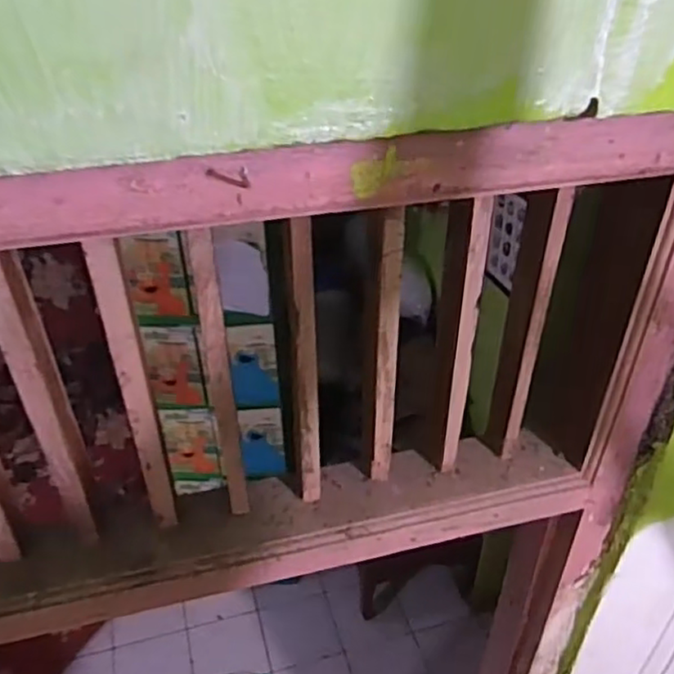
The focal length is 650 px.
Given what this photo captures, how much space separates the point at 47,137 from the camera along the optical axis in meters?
0.337

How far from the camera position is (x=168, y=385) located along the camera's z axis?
0.626 metres

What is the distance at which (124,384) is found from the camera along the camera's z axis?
1.663 ft

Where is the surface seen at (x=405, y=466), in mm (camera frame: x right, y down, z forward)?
(71, 136, 662)

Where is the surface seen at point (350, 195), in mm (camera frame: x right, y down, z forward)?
(9, -84, 416)

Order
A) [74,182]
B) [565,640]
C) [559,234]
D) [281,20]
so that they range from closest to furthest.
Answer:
[281,20] → [74,182] → [559,234] → [565,640]

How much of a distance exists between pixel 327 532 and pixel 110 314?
274 mm

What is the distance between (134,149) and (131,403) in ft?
0.758

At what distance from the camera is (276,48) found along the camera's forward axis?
34.1cm

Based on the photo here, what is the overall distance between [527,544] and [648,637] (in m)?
1.119

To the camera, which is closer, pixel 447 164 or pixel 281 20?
pixel 281 20

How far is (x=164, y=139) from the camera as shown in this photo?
0.351 meters

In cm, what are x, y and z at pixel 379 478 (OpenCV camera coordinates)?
(4.4, 14.5, 64.7)

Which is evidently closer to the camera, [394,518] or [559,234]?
[559,234]

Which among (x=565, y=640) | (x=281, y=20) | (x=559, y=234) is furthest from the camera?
(x=565, y=640)

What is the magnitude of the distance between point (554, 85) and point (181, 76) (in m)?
0.205

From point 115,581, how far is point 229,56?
441 mm

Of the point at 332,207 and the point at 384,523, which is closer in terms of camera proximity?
the point at 332,207

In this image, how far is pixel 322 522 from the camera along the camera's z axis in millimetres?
600

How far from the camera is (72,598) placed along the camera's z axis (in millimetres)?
548

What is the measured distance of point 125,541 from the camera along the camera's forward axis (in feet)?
1.928

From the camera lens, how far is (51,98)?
0.330 m

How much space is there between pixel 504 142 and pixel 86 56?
0.793 feet
